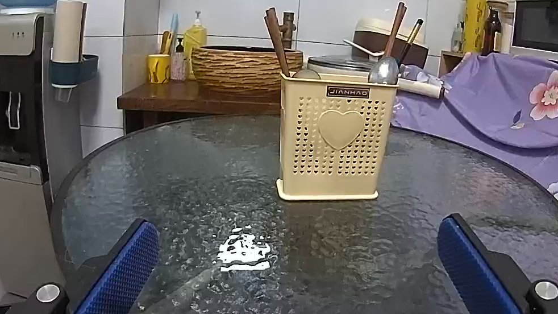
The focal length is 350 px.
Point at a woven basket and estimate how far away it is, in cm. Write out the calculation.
Position in the image: (245, 66)
Edge pixels: (236, 47), (236, 91)
Span in pixels = 91 - 47 = 44 px
Physical span ≈ 13.7 cm
Depth = focal length * physical span / span in pixels = 350 * 13.7 / 44 = 109.0 cm
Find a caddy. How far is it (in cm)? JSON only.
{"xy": [336, 134], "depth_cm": 42.3}
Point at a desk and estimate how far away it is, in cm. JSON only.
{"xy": [356, 305], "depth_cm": 25.9}
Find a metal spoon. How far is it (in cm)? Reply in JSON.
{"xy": [383, 70], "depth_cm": 42.7}
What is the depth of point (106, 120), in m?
1.032
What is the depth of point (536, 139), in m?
0.808
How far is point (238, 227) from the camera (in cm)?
36.9
